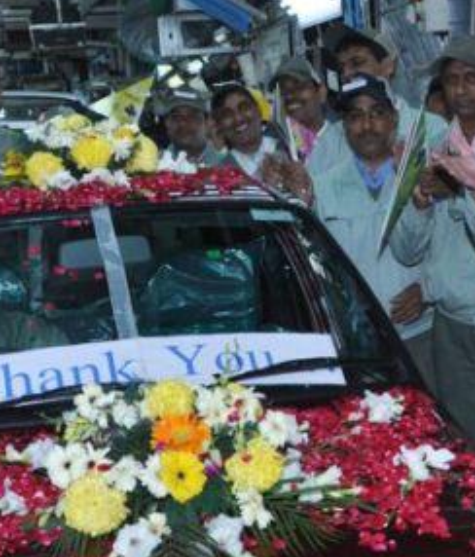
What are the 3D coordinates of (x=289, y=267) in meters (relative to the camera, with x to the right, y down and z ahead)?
(0.16, -0.03, 4.54)

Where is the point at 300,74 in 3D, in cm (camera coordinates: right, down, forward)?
(36, -117, 832)

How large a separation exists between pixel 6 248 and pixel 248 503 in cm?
144

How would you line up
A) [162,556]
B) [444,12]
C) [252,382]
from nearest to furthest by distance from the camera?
[162,556], [252,382], [444,12]

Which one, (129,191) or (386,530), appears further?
(129,191)

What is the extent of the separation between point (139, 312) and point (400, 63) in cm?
437

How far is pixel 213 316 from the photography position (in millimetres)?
4353

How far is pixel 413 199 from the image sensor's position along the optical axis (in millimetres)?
5776

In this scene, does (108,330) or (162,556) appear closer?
(162,556)

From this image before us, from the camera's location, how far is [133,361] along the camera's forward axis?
3936 millimetres

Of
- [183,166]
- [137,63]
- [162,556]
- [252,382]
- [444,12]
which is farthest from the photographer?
[137,63]

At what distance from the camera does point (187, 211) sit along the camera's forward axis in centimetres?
449

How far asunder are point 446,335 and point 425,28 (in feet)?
9.97

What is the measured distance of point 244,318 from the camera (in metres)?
4.39

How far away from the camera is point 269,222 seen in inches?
181

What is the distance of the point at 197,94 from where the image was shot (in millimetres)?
9640

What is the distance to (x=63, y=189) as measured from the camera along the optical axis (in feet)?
15.5

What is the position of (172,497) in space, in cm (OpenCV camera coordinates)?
(-15, 52, 331)

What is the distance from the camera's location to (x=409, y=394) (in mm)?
4079

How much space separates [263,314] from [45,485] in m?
1.19

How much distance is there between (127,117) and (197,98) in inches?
124

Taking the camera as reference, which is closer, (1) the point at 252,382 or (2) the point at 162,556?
(2) the point at 162,556

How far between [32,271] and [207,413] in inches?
39.3
